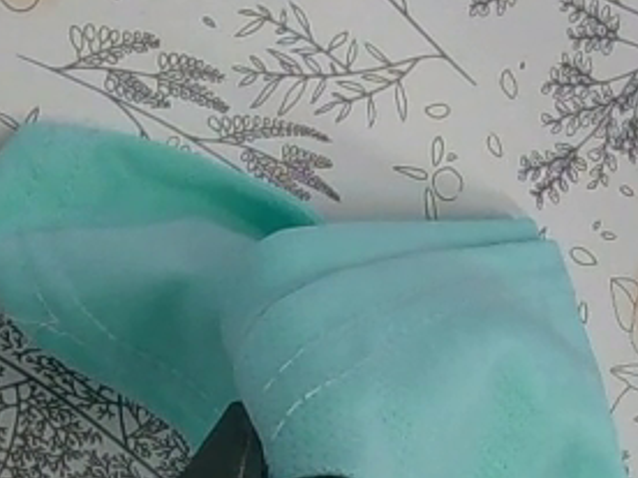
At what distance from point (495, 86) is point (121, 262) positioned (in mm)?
104

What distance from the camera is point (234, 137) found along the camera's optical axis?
20.5 centimetres

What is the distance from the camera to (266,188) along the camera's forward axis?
0.200 meters

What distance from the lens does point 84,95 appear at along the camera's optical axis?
7.58 inches

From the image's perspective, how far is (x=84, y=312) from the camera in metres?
0.178

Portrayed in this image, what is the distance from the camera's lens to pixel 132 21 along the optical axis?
195 mm

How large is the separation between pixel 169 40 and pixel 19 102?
0.114 feet

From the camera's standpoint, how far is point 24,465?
193 mm

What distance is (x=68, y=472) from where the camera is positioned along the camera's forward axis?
0.644ft

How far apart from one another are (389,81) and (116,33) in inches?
2.52

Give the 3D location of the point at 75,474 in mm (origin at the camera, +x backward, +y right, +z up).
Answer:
(-197, -55, -53)

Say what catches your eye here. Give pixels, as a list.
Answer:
- teal t-shirt (435,405)

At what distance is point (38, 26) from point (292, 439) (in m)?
0.112

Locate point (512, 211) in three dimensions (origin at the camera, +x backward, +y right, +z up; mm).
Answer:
(-233, 48, 7)

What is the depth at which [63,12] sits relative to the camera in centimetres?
19.0
